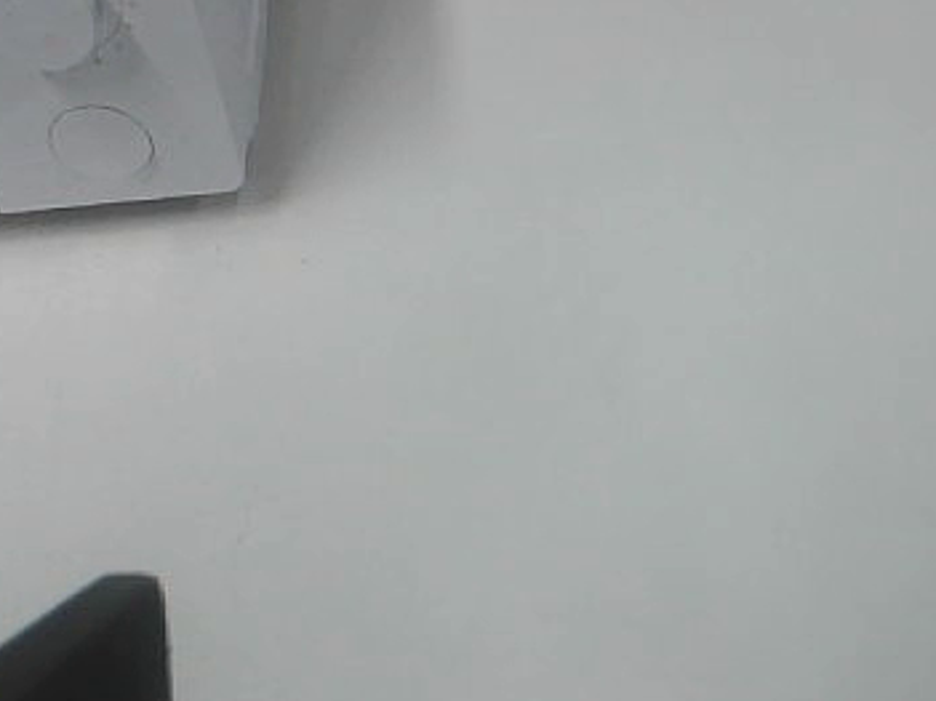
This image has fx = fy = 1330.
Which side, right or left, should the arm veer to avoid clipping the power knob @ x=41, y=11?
right
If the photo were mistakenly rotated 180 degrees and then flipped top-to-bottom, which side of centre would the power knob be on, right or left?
right
